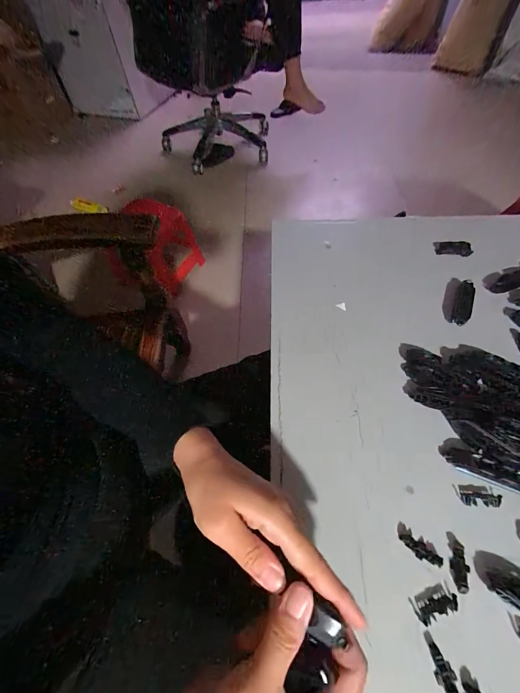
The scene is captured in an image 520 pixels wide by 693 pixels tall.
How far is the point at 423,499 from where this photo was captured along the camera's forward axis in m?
0.282

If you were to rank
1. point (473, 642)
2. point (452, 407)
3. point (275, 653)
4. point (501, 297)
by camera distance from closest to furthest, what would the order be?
point (275, 653)
point (473, 642)
point (452, 407)
point (501, 297)

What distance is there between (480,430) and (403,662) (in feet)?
0.673

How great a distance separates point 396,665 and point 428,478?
0.477 ft

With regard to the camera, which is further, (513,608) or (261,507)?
(513,608)

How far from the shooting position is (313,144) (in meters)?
0.392

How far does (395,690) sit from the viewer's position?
0.217m

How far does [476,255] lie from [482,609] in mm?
429

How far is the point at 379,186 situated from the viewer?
0.556 metres

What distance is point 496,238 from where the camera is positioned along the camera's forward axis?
17.74 inches

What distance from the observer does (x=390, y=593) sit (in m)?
0.248

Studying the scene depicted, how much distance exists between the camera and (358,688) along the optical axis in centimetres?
16.5

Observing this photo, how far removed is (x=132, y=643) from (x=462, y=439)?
1.305 ft

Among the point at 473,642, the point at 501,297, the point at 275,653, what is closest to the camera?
the point at 275,653

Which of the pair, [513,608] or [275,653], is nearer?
[275,653]

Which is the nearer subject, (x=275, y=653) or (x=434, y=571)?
(x=275, y=653)

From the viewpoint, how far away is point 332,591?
0.182 meters

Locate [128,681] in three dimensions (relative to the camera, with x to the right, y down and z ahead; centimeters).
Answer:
(-12.7, 32.3, 28.6)

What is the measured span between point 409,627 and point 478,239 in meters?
0.489

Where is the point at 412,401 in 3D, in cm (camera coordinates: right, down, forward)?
(17.0, 6.1, 33.1)

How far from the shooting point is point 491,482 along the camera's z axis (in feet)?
0.930

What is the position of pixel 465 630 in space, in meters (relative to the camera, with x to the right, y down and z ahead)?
(0.160, 0.221, 0.231)

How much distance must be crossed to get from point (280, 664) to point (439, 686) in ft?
0.497
